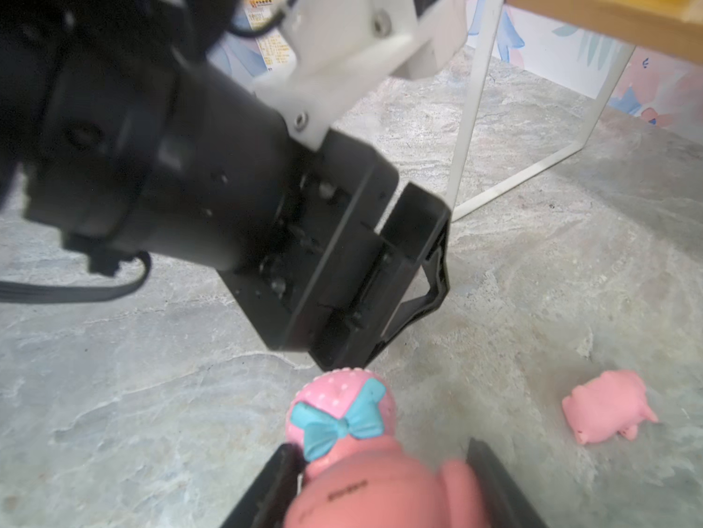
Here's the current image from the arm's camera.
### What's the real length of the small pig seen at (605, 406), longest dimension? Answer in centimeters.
4.2cm.

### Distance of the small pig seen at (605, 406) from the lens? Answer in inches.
6.6in.

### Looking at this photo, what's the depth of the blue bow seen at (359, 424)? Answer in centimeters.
8.3cm.

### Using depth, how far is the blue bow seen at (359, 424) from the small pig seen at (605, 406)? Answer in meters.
0.154m.

